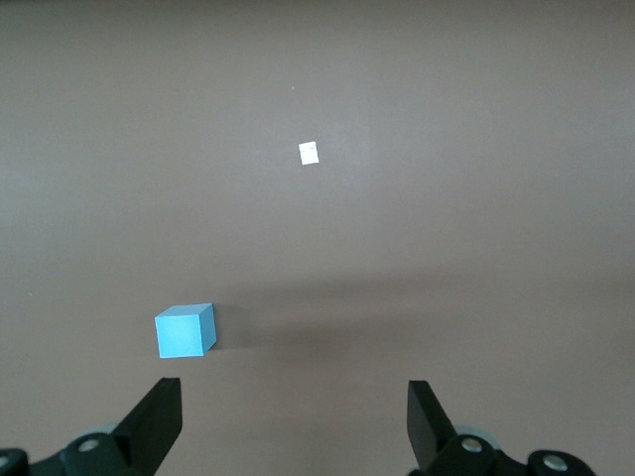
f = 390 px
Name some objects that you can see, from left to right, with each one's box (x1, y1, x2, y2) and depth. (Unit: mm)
- blue cube: [155, 303, 216, 358]; 520 mm
- white paper square: [299, 141, 319, 165]; 542 mm

